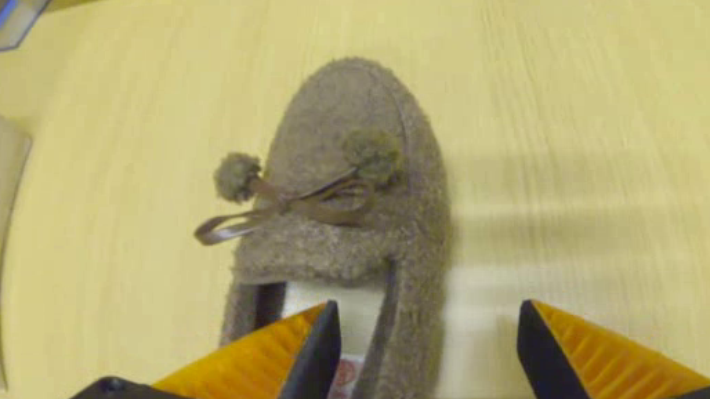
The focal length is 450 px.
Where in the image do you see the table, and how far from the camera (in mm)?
[651,64], 226 mm

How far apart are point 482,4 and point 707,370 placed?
0.307 metres

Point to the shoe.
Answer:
(347, 216)

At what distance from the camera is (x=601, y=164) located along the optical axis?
0.696 ft

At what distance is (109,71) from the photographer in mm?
336

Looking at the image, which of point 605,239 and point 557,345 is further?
point 605,239

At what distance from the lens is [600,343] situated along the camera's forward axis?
0.112 metres

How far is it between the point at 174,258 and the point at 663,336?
0.877ft

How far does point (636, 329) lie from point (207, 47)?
35.5 centimetres

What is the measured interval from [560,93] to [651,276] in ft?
0.439

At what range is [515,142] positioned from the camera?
0.229 m

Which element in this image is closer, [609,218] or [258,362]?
[258,362]

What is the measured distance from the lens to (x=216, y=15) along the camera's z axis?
333mm

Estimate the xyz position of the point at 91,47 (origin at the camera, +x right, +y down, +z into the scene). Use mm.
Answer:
(-269, -148, 358)

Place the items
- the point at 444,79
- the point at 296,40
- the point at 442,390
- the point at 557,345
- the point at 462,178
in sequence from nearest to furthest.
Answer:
1. the point at 557,345
2. the point at 442,390
3. the point at 462,178
4. the point at 444,79
5. the point at 296,40

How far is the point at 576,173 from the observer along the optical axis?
21.4 centimetres

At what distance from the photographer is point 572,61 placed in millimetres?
241

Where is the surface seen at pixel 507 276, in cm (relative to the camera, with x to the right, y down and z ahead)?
(7.1, 4.5, 20.4)

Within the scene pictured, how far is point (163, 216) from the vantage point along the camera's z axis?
264 millimetres
